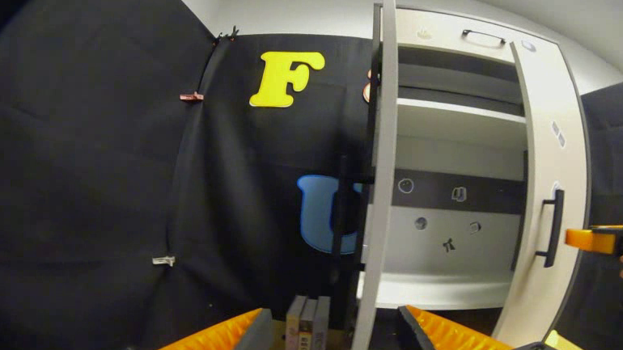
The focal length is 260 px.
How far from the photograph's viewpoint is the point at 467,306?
396 mm

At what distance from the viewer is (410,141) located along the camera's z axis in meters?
0.72

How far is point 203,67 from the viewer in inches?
39.37

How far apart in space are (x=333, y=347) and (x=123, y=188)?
894 mm

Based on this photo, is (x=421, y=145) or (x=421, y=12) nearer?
(x=421, y=12)

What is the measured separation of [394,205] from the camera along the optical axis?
711 millimetres

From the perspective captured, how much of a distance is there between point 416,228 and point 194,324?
3.304 feet

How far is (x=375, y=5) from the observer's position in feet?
1.66

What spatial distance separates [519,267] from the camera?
33.9cm

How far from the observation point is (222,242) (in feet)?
3.12

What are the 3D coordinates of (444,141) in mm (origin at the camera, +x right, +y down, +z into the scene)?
(396, -121, 697)

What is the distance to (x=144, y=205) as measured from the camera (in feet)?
2.45

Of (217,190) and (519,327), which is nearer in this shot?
(519,327)

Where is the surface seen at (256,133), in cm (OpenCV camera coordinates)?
(-22.0, -18.5, 99.5)

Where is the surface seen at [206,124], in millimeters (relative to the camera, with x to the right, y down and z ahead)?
(-436, -242, 996)

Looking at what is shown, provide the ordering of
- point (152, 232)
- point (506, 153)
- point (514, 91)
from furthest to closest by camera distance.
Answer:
point (152, 232), point (506, 153), point (514, 91)

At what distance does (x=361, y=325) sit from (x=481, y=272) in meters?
0.64

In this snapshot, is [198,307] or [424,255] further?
[198,307]

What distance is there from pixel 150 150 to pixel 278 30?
0.87 metres

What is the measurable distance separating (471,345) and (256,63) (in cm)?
120.9

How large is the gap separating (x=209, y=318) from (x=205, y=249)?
376 millimetres

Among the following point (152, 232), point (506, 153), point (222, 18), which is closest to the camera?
point (506, 153)

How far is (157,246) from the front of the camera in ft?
2.62
